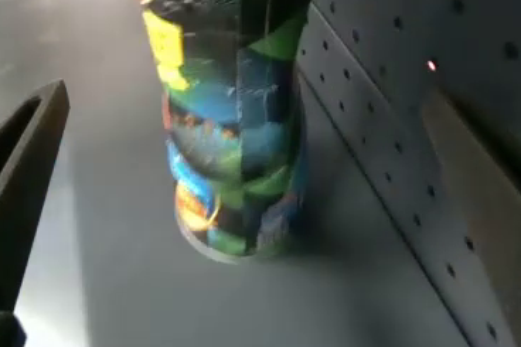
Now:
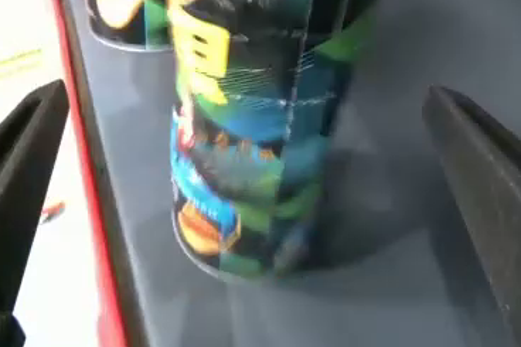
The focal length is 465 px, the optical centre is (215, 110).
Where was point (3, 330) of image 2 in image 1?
on the gripper
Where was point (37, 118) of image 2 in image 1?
on the gripper
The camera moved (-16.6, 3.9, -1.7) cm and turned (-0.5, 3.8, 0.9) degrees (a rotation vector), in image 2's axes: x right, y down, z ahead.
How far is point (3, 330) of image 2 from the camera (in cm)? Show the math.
Same point in image 1: it moves with the camera, so can't triangulate
Depth by eye ≈ 6.2 cm
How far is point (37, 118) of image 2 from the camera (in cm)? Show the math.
Same point in image 1: it moves with the camera, so can't triangulate
Depth by eye ≈ 10.2 cm
